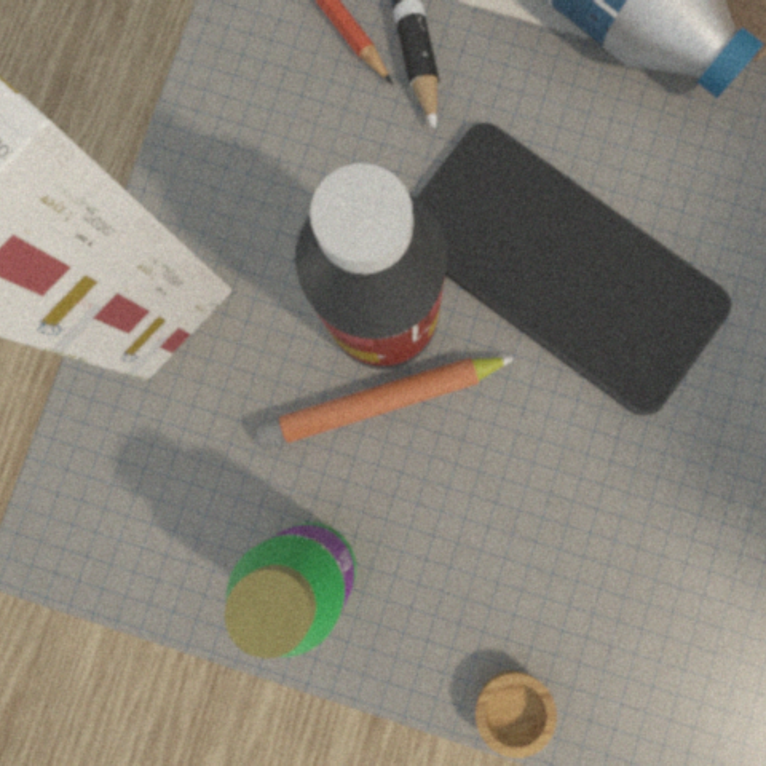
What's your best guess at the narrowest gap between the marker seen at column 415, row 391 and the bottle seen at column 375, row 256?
approx. 0.7cm
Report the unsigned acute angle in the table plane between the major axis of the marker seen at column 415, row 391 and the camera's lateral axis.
approx. 17 degrees
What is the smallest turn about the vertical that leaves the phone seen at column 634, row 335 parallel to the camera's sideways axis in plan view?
approx. 37 degrees
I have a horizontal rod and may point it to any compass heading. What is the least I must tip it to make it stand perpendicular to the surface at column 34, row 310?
approx. 0 degrees
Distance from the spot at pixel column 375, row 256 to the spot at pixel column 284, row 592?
approx. 12.2cm
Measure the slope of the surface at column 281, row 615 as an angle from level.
approx. 0 degrees
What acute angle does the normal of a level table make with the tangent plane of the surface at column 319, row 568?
approx. 26 degrees
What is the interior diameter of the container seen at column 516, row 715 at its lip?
approx. 2.8cm
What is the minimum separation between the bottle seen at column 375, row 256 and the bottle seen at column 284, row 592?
approx. 8.0cm
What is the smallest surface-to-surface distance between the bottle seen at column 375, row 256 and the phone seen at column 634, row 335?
approx. 0.7cm
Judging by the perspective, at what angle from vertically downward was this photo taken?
approx. 7 degrees
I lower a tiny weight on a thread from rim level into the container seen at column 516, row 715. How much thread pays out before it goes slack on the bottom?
approx. 1.2cm
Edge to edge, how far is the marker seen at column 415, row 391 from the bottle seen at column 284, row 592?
approx. 3.9cm
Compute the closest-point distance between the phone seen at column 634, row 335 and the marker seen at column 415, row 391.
approx. 1.4cm
